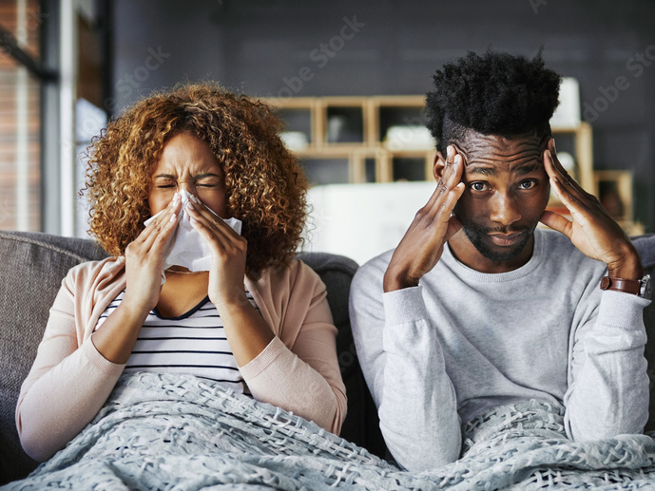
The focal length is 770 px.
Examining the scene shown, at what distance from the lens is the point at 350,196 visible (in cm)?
249

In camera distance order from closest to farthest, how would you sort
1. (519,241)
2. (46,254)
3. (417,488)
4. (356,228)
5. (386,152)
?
(417,488), (519,241), (46,254), (356,228), (386,152)

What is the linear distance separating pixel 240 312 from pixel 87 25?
5492 mm

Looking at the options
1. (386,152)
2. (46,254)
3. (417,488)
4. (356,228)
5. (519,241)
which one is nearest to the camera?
(417,488)

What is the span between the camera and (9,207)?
16.6ft

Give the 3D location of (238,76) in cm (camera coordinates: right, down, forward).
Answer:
(-73, -138, 637)

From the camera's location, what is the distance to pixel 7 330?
149 cm

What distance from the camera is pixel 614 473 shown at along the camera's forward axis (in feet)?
3.67

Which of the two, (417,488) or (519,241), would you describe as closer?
(417,488)

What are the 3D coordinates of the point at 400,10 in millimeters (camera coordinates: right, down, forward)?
(616, -1963, 6455)

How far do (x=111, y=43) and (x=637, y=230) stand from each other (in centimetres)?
450

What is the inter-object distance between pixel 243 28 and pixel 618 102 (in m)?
3.16

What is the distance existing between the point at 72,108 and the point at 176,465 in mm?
5120

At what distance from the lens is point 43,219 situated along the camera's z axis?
18.3ft

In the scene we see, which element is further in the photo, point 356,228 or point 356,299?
point 356,228

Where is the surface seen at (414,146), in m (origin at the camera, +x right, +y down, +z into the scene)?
(0.70, -0.79, 6.13)

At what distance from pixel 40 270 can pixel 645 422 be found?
118 cm

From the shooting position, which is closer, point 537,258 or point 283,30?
point 537,258

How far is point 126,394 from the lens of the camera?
4.29 feet

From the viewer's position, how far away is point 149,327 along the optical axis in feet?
4.58

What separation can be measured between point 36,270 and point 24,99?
416 centimetres

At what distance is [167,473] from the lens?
109 centimetres

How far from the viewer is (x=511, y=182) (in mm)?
1301
